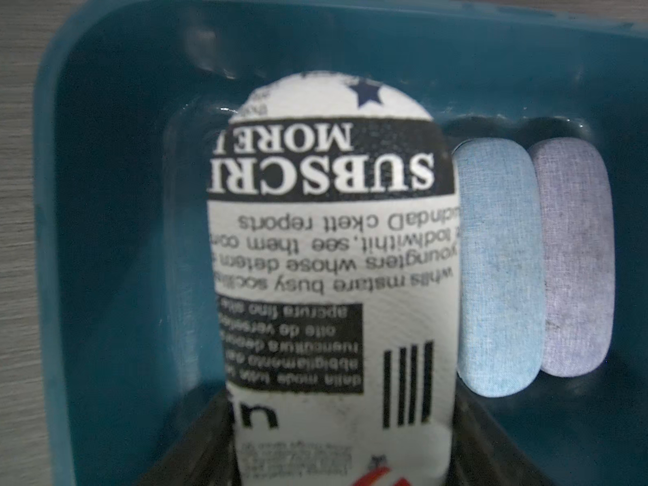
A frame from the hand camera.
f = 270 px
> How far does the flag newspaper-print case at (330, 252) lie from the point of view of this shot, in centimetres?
About 5.7 centimetres
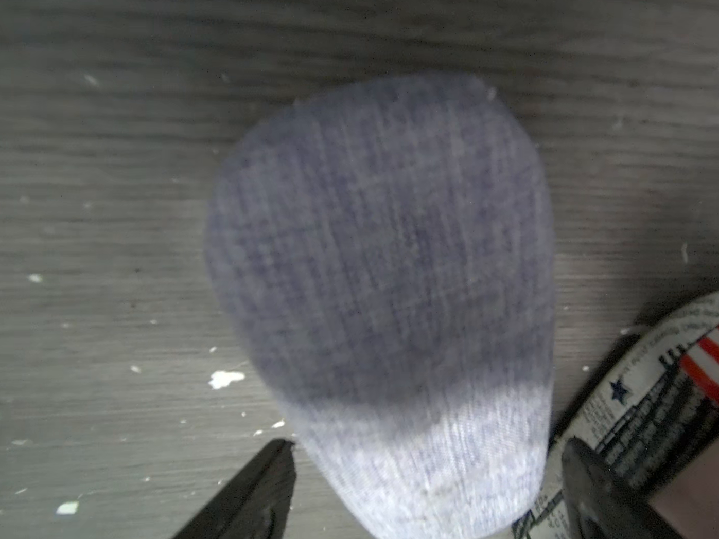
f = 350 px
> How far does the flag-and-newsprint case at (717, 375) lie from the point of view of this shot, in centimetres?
About 7.3 centimetres
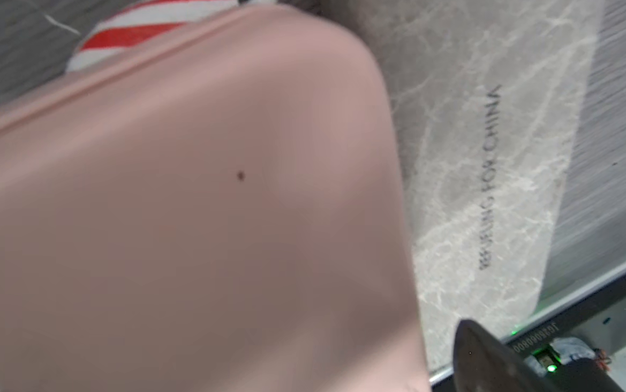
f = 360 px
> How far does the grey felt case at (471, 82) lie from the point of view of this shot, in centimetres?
About 9.1 centimetres
